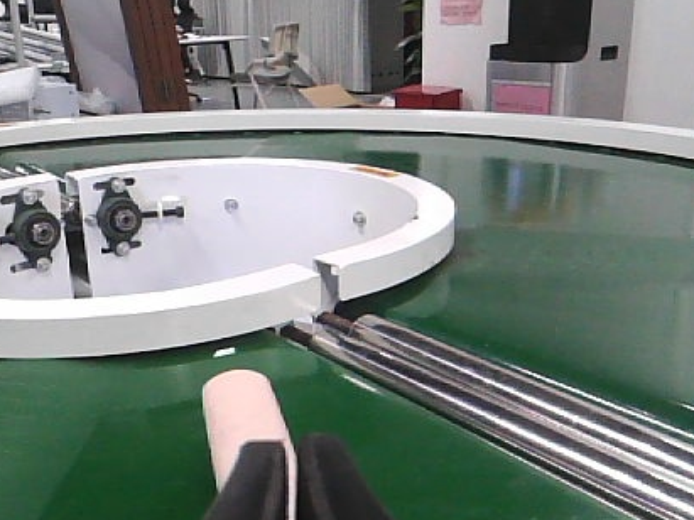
what's the real distance the spot at pixel (117, 95) to the spot at pixel (103, 129)
[mm] No need to be exact. Format: JSON
=> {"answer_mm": 590}
what's the real distance the spot at pixel (220, 265) to the spot at pixel (53, 336)
[mm] No need to be exact. Format: JSON
=> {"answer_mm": 550}
what's the real distance the spot at pixel (338, 466) to the spot at pixel (554, 321)
[mm] No need to be exact. Format: JSON
=> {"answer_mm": 598}
Depth estimate for the spot at pixel (103, 129), please. [mm] No need to be exact. Format: JSON
=> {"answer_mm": 1583}
Tell me which of the spot at pixel (350, 203) and the spot at pixel (338, 466) is more distant from the lens. Format: JSON
=> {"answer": "spot at pixel (350, 203)"}
